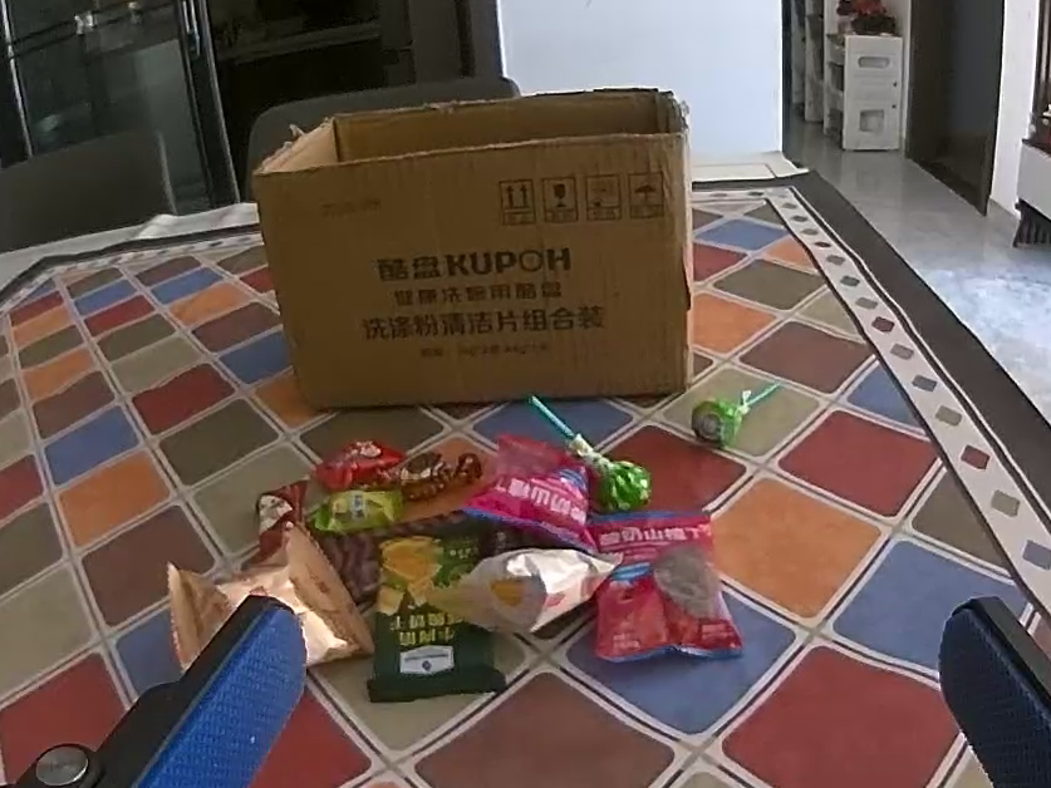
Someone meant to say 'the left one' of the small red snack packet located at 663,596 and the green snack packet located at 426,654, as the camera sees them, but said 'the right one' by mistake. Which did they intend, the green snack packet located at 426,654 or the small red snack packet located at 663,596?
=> The green snack packet
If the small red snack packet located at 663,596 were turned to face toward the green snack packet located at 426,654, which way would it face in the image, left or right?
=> Left
